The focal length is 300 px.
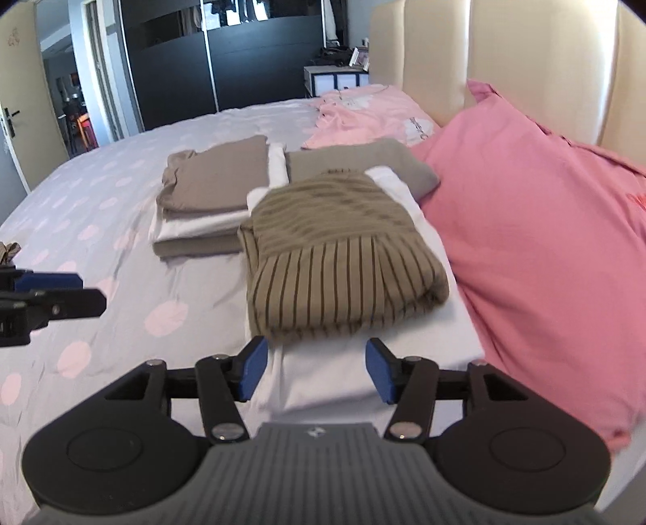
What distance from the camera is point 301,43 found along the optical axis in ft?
6.104

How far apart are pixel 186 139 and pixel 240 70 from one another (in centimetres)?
136.5

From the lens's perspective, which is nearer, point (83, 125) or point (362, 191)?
point (362, 191)

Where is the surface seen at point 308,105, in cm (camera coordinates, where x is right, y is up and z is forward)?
(-4.7, 80.0, 128.8)

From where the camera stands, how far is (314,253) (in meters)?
0.280

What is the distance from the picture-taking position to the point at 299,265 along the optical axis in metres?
0.277

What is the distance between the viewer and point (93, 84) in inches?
93.83

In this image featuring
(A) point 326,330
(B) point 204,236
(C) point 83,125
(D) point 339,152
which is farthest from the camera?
(C) point 83,125

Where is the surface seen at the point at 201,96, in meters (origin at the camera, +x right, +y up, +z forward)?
(-0.953, 1.444, 2.039)

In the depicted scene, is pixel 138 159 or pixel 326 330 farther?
pixel 138 159

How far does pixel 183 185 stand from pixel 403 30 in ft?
3.606

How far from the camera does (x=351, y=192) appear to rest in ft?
1.167

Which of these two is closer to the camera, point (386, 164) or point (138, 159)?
point (386, 164)

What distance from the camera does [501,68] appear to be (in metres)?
0.484

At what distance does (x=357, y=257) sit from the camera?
270mm

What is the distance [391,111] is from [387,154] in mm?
460

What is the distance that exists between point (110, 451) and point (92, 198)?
1.052 meters

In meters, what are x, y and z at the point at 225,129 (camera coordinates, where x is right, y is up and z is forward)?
(-0.381, 0.587, 1.100)

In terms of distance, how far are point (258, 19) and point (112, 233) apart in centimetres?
215.7

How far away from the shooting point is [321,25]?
69.55 inches

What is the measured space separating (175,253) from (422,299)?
1.378 feet

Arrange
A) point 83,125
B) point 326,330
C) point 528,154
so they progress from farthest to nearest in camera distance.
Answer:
point 83,125 > point 528,154 > point 326,330

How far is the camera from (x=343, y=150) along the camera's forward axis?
617 mm
